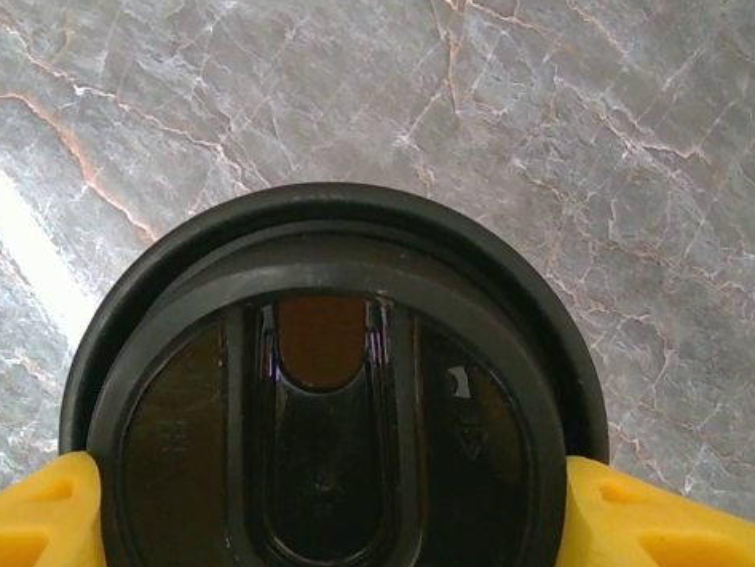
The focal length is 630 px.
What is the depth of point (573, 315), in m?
0.215
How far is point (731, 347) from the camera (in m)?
0.217
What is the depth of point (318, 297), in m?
0.096
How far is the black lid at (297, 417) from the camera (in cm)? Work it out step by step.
Real size ≈ 8.7 cm
Opposite edges: (64, 417), (602, 417)
Size in pixels = 602 − 64 = 538 px
Depth = focal length × real size / size in pixels = 630 × 8.7 / 538 = 10.2 cm
